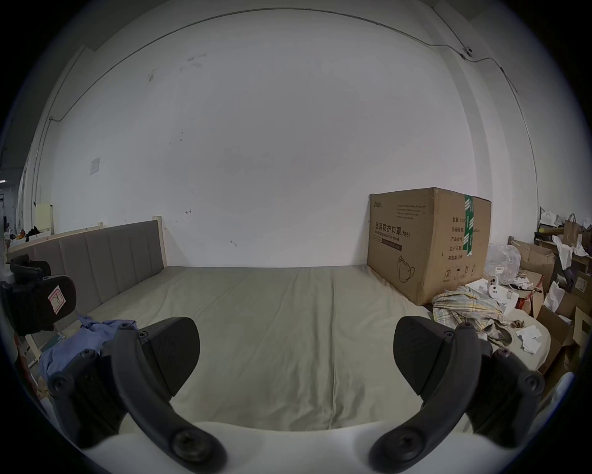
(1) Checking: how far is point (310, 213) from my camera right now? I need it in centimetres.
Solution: 111.7 centimetres.
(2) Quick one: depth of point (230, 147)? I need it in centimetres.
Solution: 101.1 centimetres.
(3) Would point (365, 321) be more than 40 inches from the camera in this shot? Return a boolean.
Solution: False
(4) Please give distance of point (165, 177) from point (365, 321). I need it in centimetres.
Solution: 148.5 centimetres.
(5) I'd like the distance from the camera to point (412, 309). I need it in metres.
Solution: 0.575 metres.
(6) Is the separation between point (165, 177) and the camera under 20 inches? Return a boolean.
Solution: False
